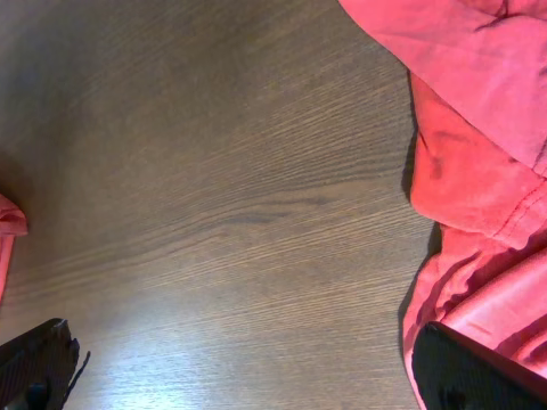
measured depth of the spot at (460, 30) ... 24 centimeters
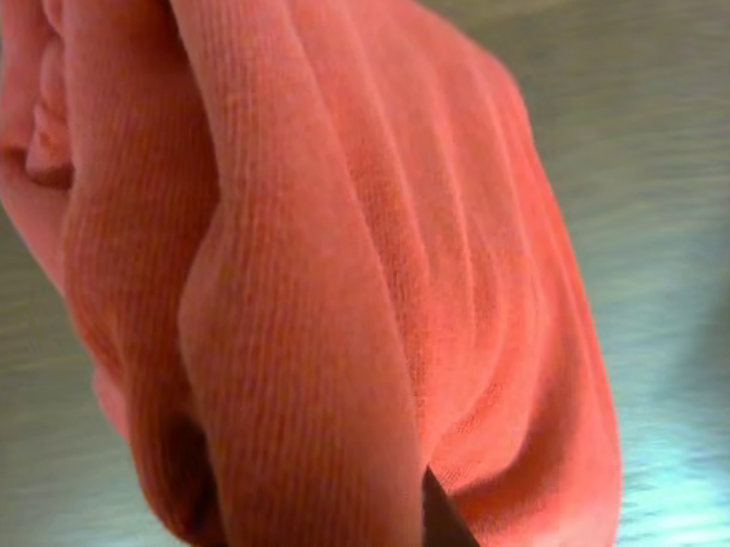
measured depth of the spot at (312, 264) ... 7 centimeters
